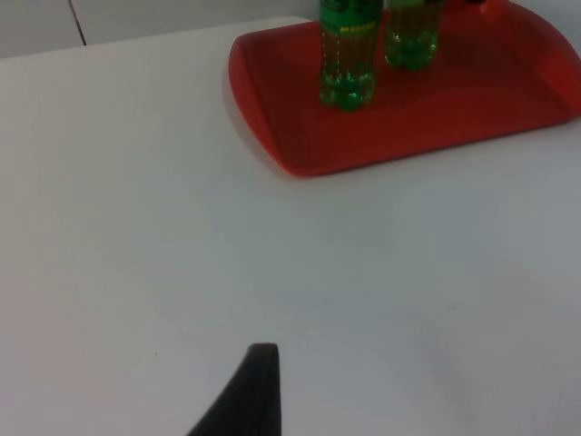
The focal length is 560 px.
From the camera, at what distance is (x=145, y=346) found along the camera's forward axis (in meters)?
0.439

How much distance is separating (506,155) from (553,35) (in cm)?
19.6

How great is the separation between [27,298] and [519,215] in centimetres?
44.0

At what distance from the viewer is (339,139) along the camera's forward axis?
0.585 metres

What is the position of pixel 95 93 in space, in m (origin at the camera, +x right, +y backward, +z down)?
(-0.230, -0.650, -0.157)

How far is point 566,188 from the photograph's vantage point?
1.773 ft

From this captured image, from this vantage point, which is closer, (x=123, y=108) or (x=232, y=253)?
(x=232, y=253)

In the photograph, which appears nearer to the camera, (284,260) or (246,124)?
(284,260)

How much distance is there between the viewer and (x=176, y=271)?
1.590 ft

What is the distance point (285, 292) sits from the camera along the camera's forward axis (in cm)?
46.9

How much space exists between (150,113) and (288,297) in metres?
0.291

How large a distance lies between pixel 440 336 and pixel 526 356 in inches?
2.54

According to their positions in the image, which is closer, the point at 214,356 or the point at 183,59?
the point at 214,356

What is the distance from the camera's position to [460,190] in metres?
0.542

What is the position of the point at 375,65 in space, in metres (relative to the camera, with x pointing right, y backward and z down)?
(0.097, -0.668, -0.194)

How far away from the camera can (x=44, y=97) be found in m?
0.646

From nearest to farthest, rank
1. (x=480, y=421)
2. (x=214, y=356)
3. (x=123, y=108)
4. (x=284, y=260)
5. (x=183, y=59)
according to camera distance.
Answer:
1. (x=480, y=421)
2. (x=214, y=356)
3. (x=284, y=260)
4. (x=123, y=108)
5. (x=183, y=59)

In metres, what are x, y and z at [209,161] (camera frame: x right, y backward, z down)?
(-0.087, -0.574, -0.069)

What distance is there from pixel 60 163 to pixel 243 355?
0.972 feet

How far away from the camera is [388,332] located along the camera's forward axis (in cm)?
44.3

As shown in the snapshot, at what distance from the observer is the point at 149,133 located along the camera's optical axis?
0.603 meters

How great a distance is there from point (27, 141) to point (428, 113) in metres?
0.432

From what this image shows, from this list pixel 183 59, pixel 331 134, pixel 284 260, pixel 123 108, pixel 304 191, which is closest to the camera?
pixel 284 260
